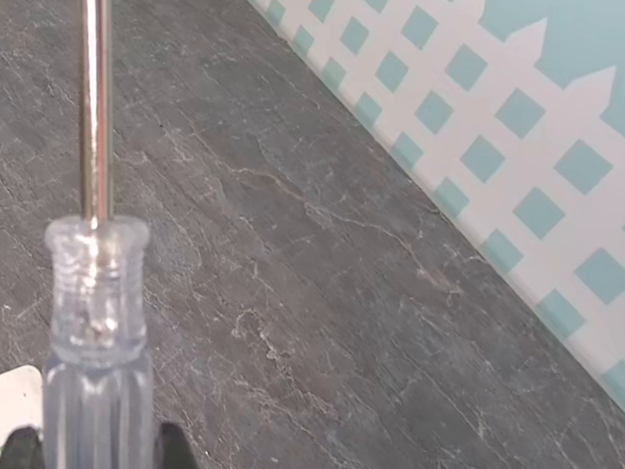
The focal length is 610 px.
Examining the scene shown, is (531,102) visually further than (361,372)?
Yes

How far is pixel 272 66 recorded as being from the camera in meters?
0.663

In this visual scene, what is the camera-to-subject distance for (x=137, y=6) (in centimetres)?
63.2

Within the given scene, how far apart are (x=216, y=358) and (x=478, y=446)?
17.0 cm

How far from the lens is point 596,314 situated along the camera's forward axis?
1.932ft

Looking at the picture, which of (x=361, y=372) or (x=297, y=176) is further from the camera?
(x=297, y=176)

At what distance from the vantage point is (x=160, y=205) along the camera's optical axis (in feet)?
1.521

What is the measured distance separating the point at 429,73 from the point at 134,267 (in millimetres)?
591

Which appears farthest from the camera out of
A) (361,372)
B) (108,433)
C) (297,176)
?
(297,176)

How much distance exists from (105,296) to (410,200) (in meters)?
0.529

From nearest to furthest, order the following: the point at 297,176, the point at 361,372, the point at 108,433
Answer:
the point at 108,433 → the point at 361,372 → the point at 297,176

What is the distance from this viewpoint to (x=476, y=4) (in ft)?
1.961

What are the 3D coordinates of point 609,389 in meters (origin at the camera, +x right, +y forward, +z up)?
(0.208, 0.594, -0.103)

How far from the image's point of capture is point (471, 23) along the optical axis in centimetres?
60.5

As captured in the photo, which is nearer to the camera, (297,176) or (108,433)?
(108,433)

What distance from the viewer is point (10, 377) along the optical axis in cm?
31.0

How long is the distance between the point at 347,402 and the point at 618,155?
278 mm

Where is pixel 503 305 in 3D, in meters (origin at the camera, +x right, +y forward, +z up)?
(0.134, 0.561, -0.045)

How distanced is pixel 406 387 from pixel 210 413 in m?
0.143

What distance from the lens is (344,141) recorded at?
2.049ft

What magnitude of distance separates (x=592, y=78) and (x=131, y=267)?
528 millimetres

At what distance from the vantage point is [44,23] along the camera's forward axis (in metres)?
0.546

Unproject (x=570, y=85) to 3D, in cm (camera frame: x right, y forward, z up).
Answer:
(19.0, 56.3, 11.5)
